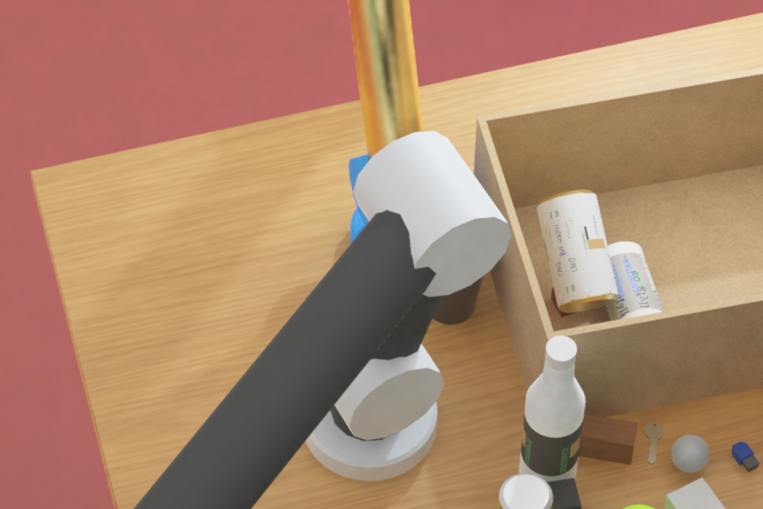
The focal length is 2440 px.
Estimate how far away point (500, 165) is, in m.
2.61
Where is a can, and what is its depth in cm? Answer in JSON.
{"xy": [577, 250], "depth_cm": 261.3}
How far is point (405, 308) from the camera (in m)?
2.31
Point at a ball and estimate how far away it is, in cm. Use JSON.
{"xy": [690, 453], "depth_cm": 254.9}
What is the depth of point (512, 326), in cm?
265.6
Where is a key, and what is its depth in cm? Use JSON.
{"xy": [653, 438], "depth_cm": 260.0}
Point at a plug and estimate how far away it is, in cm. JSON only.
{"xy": [745, 456], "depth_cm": 257.5}
